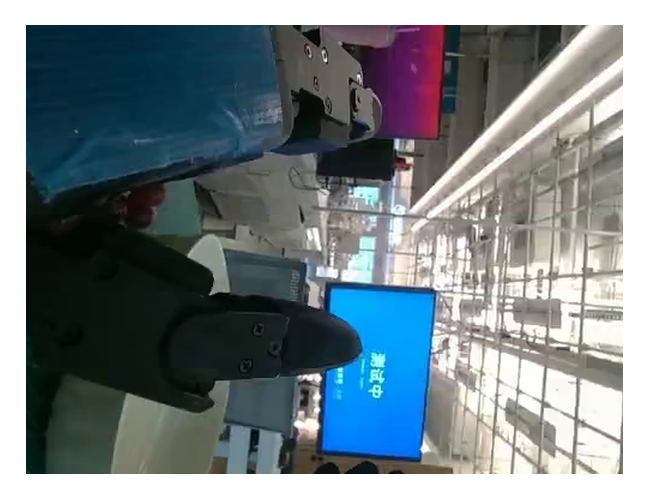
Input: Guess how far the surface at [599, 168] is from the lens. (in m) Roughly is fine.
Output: roughly 3.6 meters
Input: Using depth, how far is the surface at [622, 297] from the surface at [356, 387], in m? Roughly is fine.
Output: roughly 2.6 meters
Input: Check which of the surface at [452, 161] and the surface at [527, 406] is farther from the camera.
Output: the surface at [452, 161]
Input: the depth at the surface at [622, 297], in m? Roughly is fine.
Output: roughly 3.2 meters
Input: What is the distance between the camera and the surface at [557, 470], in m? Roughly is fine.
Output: roughly 3.6 meters
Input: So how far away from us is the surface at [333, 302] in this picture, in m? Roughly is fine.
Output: roughly 1.5 meters
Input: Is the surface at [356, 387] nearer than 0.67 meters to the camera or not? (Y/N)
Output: N
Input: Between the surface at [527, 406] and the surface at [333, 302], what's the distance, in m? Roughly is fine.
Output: roughly 3.2 meters
